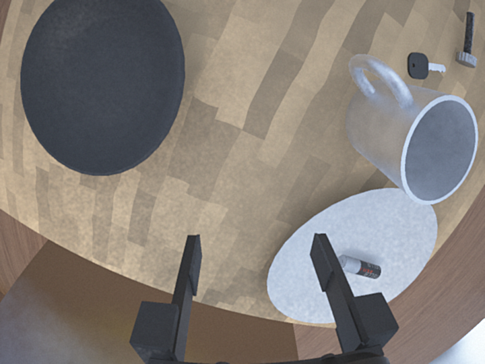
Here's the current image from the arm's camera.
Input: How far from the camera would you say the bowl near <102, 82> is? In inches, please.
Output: That's 6.8 in.
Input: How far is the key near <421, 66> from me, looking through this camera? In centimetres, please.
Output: Roughly 16.6 cm from the viewpoint.
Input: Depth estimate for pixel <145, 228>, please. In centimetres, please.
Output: I'd say 24.6 cm.
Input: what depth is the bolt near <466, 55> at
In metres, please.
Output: That's 0.141 m.
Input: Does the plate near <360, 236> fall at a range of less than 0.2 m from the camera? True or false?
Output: false
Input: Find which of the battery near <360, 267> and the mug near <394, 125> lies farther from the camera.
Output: The battery is the farther one.
